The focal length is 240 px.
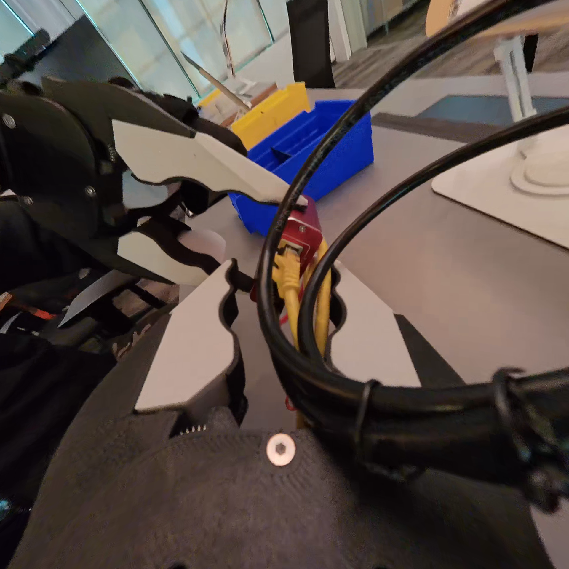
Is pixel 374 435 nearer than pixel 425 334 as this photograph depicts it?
Yes

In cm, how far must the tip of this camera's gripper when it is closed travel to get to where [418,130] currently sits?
49.2

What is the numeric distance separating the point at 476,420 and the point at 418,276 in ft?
0.87

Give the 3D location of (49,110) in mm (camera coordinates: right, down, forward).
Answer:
(-111, -82, 112)

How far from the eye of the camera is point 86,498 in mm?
45

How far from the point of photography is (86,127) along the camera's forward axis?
0.12 m

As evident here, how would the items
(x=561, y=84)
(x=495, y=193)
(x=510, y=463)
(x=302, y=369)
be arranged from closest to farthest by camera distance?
(x=510, y=463)
(x=302, y=369)
(x=495, y=193)
(x=561, y=84)

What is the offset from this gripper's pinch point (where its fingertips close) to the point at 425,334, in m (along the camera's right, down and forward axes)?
(0.138, 0.064, 0.082)

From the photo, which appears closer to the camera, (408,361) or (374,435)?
(374,435)

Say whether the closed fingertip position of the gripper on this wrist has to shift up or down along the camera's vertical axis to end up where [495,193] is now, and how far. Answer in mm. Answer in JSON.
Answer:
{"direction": "up", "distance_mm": 95}

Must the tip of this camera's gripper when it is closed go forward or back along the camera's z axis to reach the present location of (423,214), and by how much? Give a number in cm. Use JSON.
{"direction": "forward", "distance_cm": 17.6}

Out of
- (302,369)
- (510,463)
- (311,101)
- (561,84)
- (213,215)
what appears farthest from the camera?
(311,101)

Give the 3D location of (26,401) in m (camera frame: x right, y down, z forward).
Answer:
(-0.303, 0.138, 0.281)

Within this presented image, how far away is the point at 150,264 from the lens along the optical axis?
0.16 meters

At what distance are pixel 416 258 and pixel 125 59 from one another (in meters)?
5.43

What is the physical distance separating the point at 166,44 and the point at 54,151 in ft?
17.57

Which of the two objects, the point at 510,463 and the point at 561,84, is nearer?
the point at 510,463

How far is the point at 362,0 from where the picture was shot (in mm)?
3770

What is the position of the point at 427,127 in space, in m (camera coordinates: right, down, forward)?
(0.271, -0.298, 0.453)

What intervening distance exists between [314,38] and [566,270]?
5.598ft

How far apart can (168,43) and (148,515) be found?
5.52 metres

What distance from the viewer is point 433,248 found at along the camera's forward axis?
0.29m

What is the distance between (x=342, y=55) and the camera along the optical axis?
13.426 ft

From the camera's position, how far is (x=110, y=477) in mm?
48

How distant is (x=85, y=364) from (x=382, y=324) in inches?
18.18

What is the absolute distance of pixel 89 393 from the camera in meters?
0.34

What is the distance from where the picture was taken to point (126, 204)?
0.15 metres
